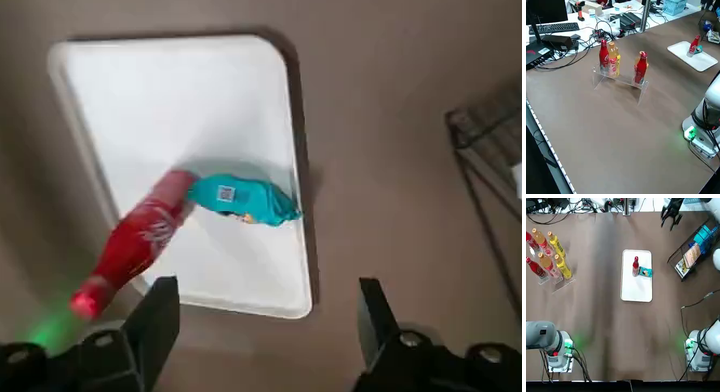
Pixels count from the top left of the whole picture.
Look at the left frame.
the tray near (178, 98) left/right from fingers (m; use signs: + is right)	-0.12
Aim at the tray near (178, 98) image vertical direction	up
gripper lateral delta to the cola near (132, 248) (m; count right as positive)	-0.14
